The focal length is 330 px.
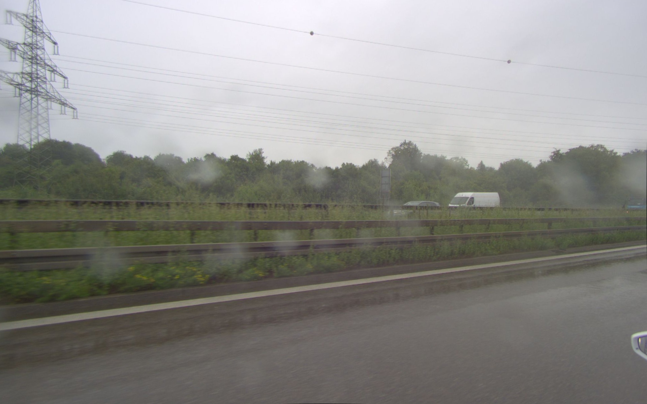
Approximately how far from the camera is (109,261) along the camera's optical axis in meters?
5.37

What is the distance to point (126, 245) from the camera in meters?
5.54

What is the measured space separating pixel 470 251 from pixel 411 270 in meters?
3.56

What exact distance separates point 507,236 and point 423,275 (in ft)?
13.0

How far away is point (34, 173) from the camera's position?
61.2 m

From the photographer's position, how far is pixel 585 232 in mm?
13742

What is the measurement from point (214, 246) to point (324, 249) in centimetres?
237

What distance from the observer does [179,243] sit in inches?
234

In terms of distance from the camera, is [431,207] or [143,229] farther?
[431,207]

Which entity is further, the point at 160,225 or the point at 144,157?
the point at 144,157

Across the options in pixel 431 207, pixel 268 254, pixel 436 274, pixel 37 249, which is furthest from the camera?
pixel 431 207

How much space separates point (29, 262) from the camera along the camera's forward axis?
492cm

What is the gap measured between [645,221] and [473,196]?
14754 millimetres

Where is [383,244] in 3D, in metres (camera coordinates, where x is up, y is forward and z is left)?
(-0.96, 8.31, -1.44)

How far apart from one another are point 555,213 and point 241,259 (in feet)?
45.0

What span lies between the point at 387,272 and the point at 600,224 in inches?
490

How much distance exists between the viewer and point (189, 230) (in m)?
6.49

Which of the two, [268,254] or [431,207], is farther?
[431,207]

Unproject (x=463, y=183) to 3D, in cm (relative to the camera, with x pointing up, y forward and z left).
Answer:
(427, 7246, -2998)

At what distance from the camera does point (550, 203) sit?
1658cm

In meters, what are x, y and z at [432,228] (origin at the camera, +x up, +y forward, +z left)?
(-0.67, 9.63, -3.08)

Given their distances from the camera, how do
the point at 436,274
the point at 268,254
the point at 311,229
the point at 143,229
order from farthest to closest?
the point at 436,274 → the point at 311,229 → the point at 268,254 → the point at 143,229

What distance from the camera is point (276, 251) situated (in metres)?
6.85
